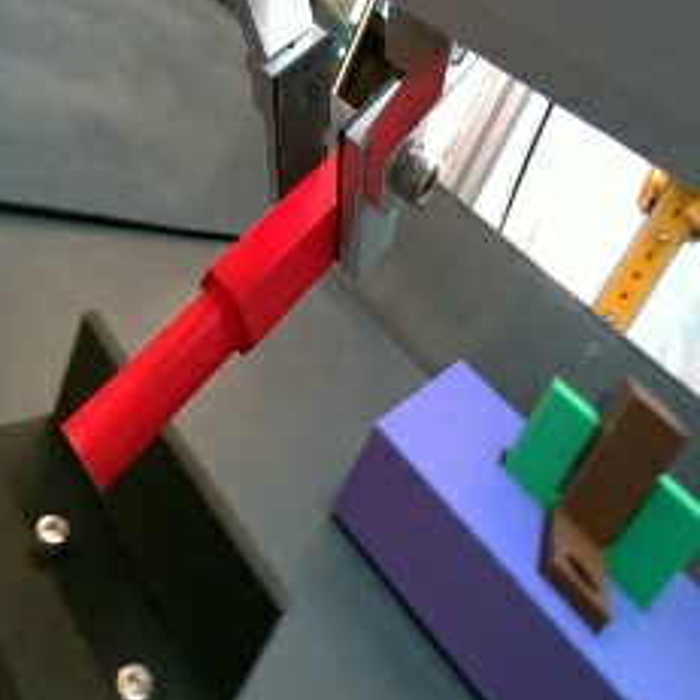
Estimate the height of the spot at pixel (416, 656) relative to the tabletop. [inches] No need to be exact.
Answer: 0 inches
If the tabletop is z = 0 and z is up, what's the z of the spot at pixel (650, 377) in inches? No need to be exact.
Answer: 5 inches
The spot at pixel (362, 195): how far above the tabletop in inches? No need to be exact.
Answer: 6 inches
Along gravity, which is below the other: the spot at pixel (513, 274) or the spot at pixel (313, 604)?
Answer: the spot at pixel (313, 604)
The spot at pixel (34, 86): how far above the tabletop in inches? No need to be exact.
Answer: 2 inches
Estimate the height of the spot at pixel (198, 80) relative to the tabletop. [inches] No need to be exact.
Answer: 3 inches
